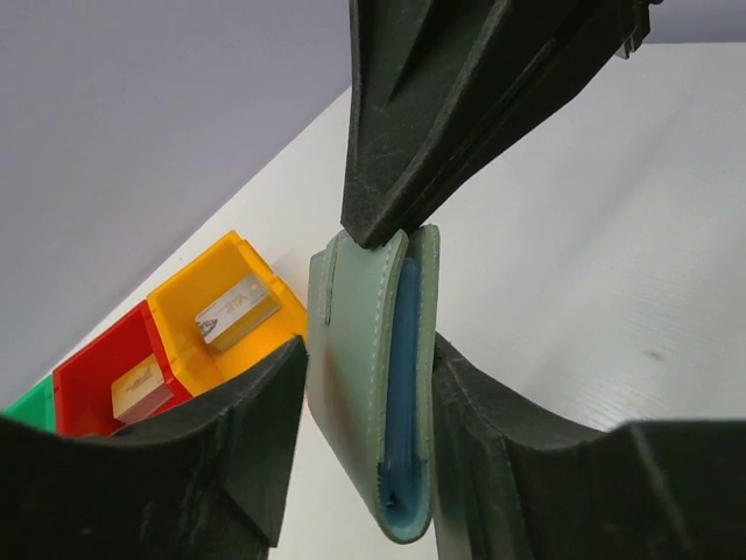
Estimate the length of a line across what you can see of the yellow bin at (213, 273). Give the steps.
Physical size ≈ 12.1 cm
Opposite edges: (169, 360), (276, 276)
Apparent size = sqrt((276 - 169)^2 + (360 - 276)^2) = 136 px
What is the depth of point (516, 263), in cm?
42.3
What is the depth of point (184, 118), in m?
0.642
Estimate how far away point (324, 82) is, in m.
0.775
